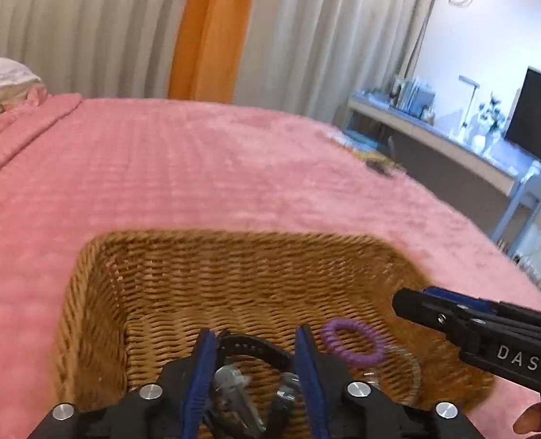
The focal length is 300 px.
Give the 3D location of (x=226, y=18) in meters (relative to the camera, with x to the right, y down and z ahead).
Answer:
(-0.242, -1.232, 1.483)

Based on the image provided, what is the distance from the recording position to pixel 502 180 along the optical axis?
1000 mm

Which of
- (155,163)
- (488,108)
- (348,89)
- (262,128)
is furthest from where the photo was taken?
(348,89)

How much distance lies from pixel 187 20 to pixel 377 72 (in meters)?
1.394

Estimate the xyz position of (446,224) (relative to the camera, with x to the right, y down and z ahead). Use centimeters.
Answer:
(40.9, -0.3, 60.5)

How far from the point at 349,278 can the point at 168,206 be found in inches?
9.23

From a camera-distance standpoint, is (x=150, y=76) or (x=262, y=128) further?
(x=150, y=76)

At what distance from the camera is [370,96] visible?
1.878m

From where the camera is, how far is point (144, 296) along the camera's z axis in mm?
205

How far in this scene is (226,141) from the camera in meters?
0.681

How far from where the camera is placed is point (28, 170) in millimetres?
372

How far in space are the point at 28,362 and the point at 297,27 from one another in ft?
6.906

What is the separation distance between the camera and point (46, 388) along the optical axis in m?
0.127

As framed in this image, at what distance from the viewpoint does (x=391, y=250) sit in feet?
0.904

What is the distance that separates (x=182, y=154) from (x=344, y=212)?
314 millimetres

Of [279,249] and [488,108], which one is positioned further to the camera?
[488,108]

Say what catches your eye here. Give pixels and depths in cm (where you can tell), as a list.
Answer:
- woven wicker basket (208, 271): 22.3 cm
- purple coil bracelet (353, 340)
- black watch (251, 353): 16.2 cm
- pink blanket (159, 160): 49.9 cm
- clear coil bracelet (406, 376)

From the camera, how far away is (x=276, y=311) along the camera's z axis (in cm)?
23.9
